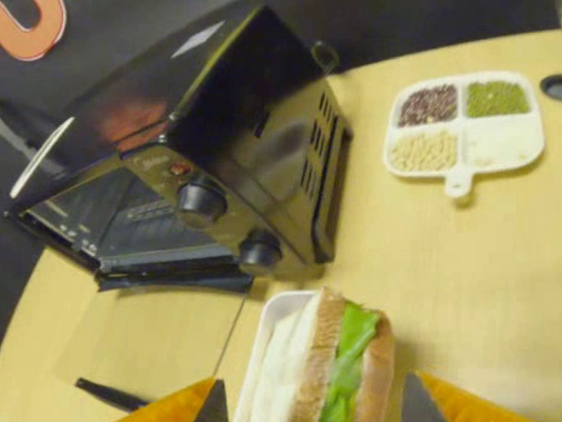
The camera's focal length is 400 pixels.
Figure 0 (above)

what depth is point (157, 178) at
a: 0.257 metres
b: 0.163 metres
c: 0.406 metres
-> a
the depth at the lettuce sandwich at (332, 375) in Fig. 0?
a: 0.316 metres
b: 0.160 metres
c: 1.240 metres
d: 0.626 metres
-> b
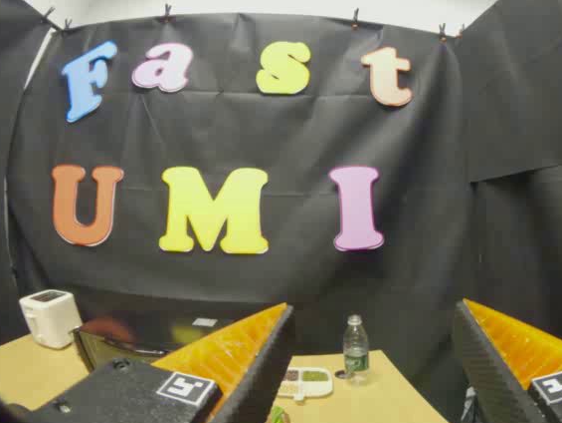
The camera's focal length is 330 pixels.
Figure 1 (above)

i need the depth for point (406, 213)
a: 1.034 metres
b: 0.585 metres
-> a
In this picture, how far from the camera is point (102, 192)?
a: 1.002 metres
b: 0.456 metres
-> a
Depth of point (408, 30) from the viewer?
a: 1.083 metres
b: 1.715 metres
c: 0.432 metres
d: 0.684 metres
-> a
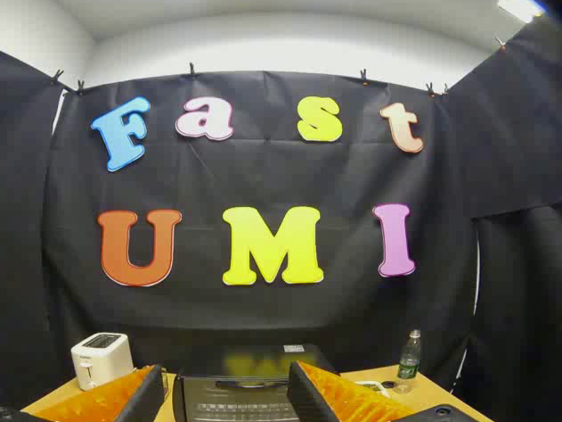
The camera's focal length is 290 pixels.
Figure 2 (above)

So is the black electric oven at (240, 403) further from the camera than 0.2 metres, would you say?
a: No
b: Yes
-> b
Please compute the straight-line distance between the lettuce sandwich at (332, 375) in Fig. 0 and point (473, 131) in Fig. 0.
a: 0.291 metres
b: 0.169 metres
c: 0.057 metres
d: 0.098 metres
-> a
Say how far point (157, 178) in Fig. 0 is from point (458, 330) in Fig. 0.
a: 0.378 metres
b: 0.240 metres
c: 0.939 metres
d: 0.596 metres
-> b
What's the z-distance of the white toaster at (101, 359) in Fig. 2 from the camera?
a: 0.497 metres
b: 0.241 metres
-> a
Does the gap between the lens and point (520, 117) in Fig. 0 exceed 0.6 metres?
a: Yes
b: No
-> b
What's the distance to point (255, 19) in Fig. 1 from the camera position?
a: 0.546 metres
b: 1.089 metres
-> b
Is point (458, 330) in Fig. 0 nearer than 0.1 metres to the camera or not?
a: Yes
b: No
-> b
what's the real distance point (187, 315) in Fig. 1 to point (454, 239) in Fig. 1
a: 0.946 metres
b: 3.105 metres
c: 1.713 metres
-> a
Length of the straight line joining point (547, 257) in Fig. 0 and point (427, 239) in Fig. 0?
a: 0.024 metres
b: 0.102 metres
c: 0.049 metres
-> b
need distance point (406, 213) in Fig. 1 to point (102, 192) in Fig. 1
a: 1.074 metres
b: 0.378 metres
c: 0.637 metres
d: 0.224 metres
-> a
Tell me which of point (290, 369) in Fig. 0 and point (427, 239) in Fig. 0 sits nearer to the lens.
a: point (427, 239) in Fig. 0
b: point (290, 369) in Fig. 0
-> b
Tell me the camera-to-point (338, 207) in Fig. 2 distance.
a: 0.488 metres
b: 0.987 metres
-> b
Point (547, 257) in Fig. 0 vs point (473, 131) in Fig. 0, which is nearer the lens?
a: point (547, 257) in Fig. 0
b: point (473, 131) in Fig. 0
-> a
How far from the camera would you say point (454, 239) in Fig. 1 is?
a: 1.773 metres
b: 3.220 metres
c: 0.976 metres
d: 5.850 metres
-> c
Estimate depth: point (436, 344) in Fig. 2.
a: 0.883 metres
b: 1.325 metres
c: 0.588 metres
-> a
